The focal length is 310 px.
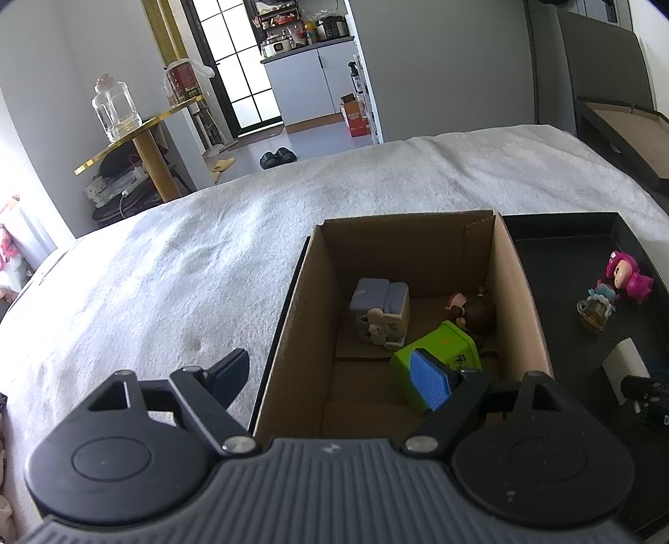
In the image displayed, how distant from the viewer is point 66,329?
1.464 feet

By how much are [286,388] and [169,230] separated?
576 millimetres

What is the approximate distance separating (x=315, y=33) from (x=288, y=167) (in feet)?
7.792

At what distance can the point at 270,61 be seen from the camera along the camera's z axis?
2.081 meters

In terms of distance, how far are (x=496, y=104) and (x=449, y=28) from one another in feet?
1.531

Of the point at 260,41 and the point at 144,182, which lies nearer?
the point at 144,182

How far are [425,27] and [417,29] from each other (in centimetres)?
3.7

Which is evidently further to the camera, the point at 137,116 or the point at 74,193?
the point at 74,193

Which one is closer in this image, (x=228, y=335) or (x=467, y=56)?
(x=228, y=335)

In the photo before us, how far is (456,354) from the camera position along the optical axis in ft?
0.600

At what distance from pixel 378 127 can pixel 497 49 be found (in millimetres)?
793

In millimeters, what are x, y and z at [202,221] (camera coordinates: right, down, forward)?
(-258, -114, 595)

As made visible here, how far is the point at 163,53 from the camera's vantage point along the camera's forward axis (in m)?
2.161

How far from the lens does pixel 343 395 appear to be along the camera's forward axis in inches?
9.20

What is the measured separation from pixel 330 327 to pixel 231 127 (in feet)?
10.898

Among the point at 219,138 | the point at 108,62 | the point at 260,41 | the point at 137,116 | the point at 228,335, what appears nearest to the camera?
the point at 228,335

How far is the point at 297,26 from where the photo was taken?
2.085m

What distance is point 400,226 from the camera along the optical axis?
23.8 centimetres

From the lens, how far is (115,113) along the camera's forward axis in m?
0.634

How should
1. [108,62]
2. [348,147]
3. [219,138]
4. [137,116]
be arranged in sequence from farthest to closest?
[219,138], [348,147], [108,62], [137,116]

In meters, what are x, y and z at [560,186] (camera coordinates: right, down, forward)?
(0.365, -0.144, 0.373)

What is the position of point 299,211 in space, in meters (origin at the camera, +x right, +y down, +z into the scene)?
(-0.048, -0.110, 0.510)

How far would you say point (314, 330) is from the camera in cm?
22.3
